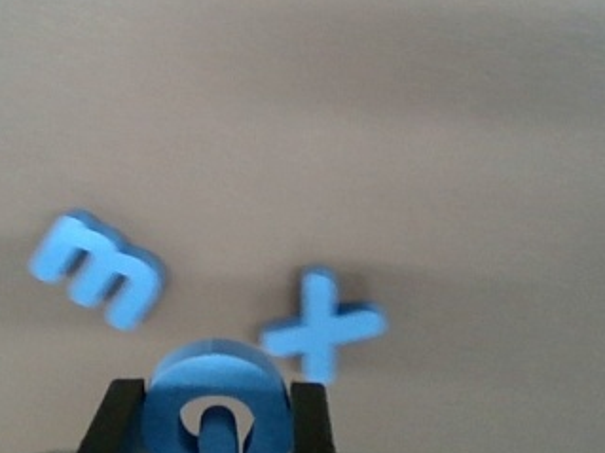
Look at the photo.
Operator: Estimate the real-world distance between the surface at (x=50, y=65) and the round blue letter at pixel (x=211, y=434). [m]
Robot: Just about 0.119 m.
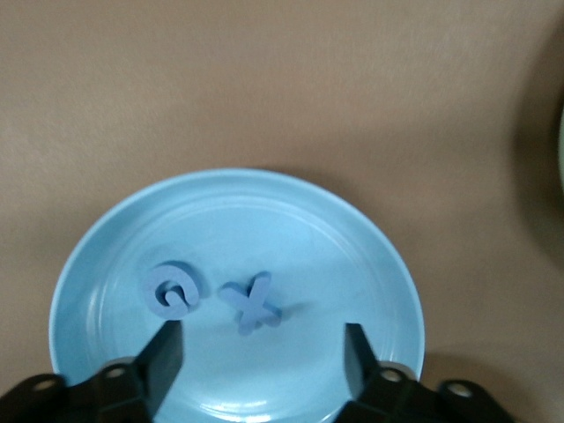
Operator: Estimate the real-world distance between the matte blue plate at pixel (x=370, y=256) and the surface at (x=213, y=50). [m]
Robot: Just about 0.132 m.
